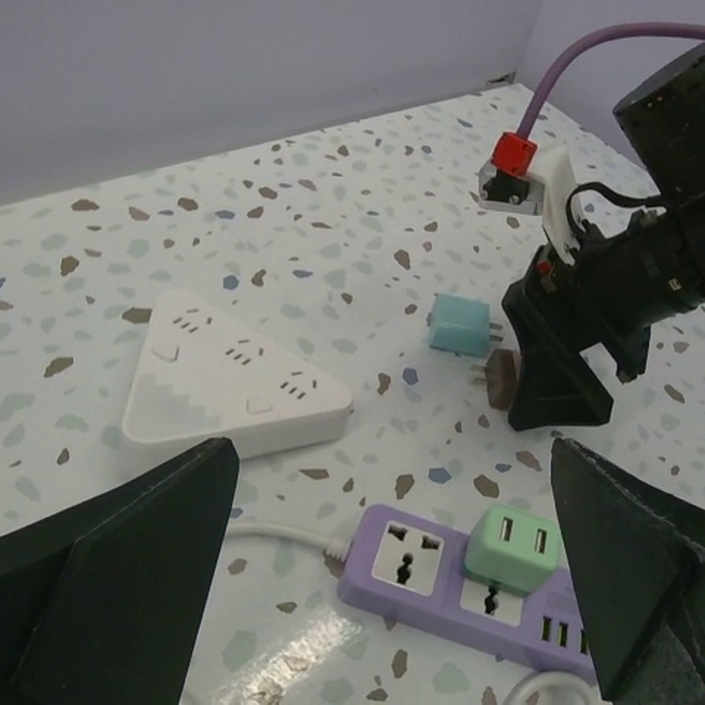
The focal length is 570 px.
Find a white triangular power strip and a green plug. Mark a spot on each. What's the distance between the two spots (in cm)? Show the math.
White triangular power strip: at (210, 378), depth ≈ 33.7 cm
Green plug: at (513, 550), depth ≈ 27.7 cm
Offset across the image ≈ 18.8 cm
Depth offset = 33.7 − 27.7 = 6.0 cm
Total distance = √(offset across the image² + depth offset²) = √(18.8² + 6.0²) = 19.7 cm
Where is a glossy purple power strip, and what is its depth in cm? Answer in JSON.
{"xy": [550, 623], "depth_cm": 30.6}
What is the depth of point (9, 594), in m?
0.066
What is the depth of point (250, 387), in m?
0.343
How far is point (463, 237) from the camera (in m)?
0.546
